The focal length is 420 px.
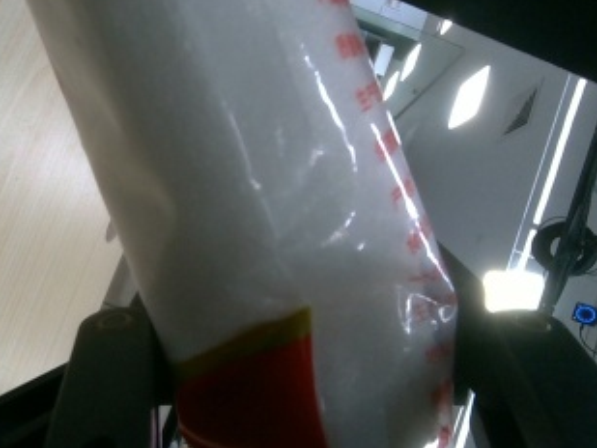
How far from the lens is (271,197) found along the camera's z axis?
0.06m

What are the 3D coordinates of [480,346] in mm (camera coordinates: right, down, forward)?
(30, 21, 74)

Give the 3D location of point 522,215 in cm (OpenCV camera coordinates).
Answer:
(138.5, -5.4, 275.9)

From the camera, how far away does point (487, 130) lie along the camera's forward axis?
10.366 ft

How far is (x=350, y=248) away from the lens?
2.80 inches

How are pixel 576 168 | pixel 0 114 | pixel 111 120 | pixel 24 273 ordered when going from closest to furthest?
pixel 111 120 < pixel 0 114 < pixel 24 273 < pixel 576 168

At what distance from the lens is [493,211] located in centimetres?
292.5

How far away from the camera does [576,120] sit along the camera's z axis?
2745mm

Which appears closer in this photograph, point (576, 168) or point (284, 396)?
point (284, 396)

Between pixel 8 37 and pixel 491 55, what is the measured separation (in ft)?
12.14

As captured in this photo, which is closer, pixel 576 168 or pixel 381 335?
pixel 381 335

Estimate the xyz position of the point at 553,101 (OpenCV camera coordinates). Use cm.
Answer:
(162.0, -78.6, 284.6)

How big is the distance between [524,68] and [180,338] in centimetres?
358.9

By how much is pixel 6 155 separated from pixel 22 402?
242 millimetres

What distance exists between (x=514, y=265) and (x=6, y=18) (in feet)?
9.61

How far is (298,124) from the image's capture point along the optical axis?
0.07 m

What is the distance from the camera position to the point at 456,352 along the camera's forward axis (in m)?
0.08

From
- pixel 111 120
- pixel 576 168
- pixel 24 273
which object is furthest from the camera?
pixel 576 168

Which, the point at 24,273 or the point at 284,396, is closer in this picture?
the point at 284,396

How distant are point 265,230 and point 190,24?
0.03m

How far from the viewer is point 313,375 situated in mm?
68

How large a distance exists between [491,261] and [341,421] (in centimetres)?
301.2

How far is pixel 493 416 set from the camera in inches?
2.76
